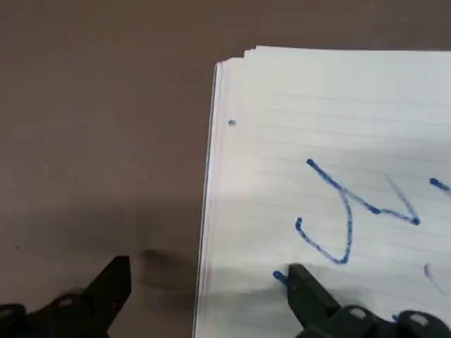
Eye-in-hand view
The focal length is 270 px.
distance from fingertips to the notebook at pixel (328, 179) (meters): 0.078
